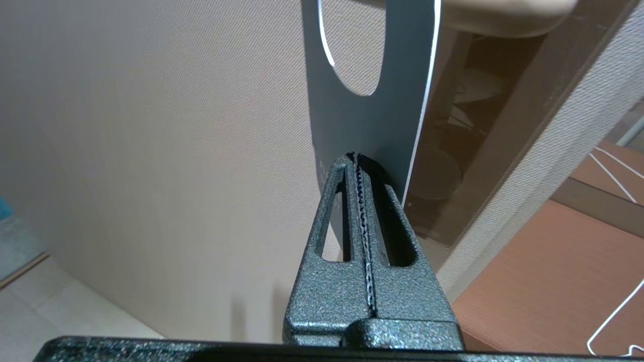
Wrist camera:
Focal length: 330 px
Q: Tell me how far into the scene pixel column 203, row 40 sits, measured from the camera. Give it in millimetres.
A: 201 mm.
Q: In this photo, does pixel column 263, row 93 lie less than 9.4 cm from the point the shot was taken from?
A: No.
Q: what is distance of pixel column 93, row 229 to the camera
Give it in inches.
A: 24.2 in.
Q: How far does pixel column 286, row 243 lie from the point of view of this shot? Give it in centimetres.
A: 31.0 cm.
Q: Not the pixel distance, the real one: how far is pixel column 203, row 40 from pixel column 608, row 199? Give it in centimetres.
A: 91.1 cm.
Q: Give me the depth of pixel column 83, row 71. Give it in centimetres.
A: 29.9 cm.
